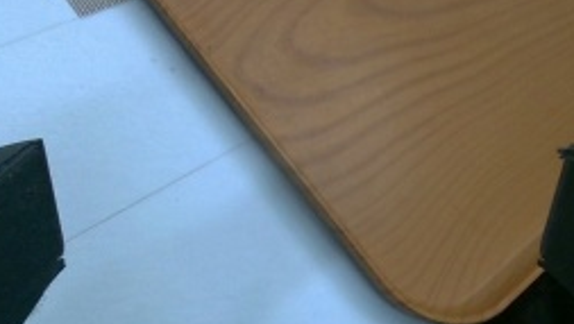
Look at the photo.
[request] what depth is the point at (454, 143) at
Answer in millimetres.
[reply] 229
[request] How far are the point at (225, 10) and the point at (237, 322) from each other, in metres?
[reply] 0.146
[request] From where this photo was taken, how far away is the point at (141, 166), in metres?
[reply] 0.194
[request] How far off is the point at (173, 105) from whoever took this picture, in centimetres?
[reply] 21.2
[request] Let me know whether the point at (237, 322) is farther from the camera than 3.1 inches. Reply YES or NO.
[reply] YES
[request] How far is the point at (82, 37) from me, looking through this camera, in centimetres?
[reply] 21.9
